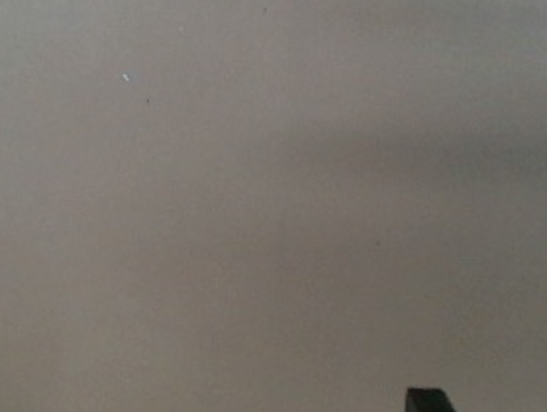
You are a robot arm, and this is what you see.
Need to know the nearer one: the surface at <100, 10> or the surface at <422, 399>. surface at <422, 399>
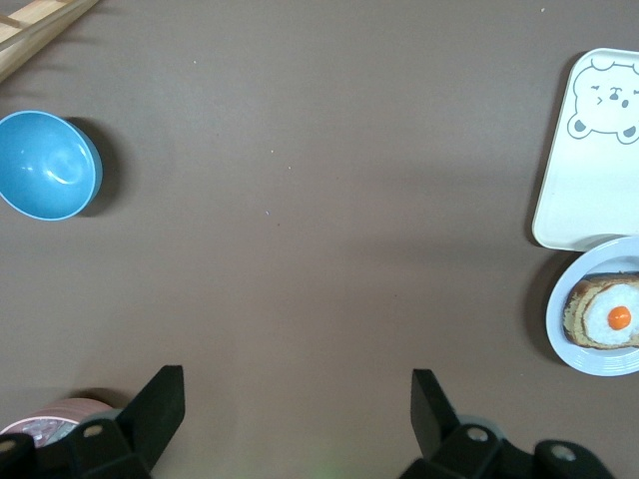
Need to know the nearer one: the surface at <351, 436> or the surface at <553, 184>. surface at <553, 184>
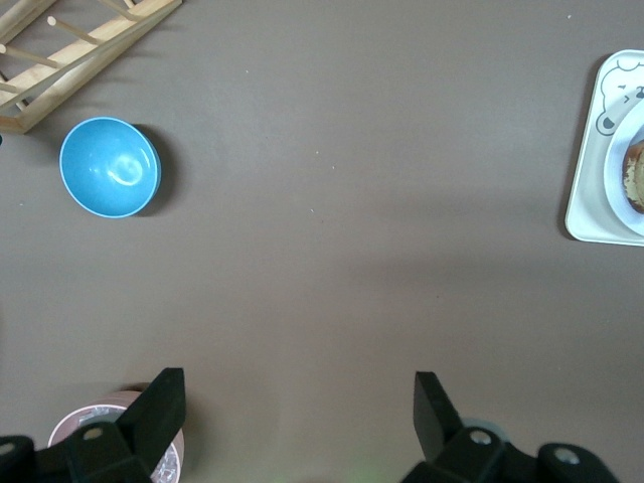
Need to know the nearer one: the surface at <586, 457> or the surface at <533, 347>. surface at <586, 457>
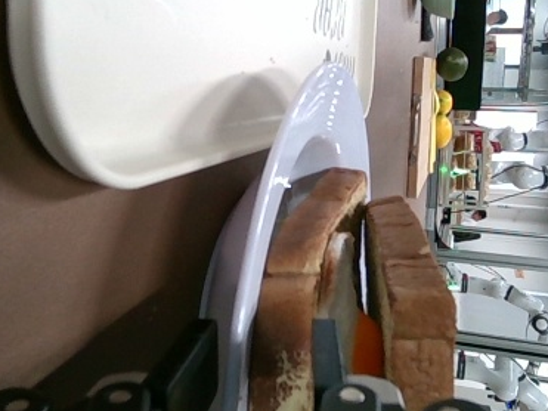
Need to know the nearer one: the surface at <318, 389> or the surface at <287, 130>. surface at <318, 389>
